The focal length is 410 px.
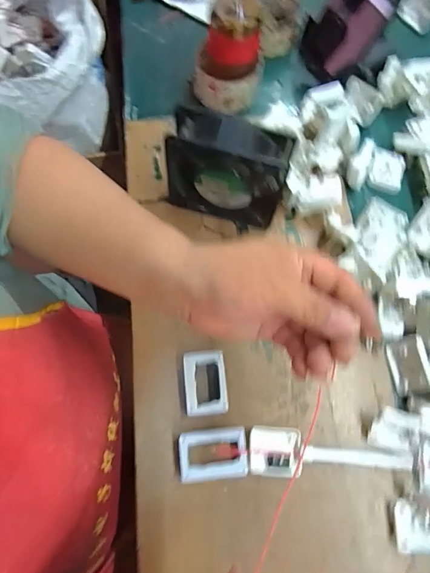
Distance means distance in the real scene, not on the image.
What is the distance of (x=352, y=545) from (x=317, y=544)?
0.100ft

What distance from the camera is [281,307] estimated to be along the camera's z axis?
26.8cm

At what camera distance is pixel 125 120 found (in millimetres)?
519

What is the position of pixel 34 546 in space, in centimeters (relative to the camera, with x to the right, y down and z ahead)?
(-12.7, 18.4, 28.9)

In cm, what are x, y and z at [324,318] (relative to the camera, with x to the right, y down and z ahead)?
(7.2, 2.1, 26.6)

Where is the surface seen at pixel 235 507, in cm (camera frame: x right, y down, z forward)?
(1.8, 19.4, 35.7)

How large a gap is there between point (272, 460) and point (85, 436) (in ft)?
0.552

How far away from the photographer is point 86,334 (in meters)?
0.447

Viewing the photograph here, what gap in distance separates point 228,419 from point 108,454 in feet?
0.389

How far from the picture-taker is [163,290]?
296 mm

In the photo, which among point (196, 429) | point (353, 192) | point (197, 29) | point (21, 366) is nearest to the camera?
point (21, 366)

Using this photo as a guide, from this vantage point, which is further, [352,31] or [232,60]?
[352,31]

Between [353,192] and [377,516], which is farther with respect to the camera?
[353,192]

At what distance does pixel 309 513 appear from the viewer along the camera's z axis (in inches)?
14.87

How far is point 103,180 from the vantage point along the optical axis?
350mm

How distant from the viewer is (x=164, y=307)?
0.306 m

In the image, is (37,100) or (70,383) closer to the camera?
(70,383)

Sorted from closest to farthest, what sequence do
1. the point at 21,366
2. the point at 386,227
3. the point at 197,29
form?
the point at 21,366
the point at 386,227
the point at 197,29

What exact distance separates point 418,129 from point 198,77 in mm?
285

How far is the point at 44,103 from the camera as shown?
49.8 cm

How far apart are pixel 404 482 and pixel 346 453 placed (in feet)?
0.198

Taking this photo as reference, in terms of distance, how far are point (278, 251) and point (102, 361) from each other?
0.830ft

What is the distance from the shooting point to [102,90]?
58.3 centimetres
